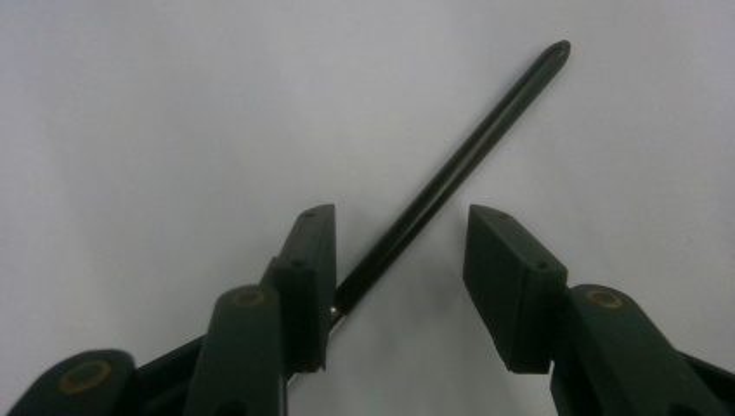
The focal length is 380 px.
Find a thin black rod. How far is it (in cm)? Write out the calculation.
Pixel: (470, 153)
Endpoints: (337, 307), (566, 42)
Apparent size = sqrt((566 - 337)^2 + (307 - 42)^2) = 350 px
Physical size: about 10.1 cm
Distance = focal length * physical size / apparent size = 380 * 10.1 / 350 = 11.0 cm
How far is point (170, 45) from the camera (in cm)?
11.6
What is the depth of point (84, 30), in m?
0.116
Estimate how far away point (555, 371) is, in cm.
7.0
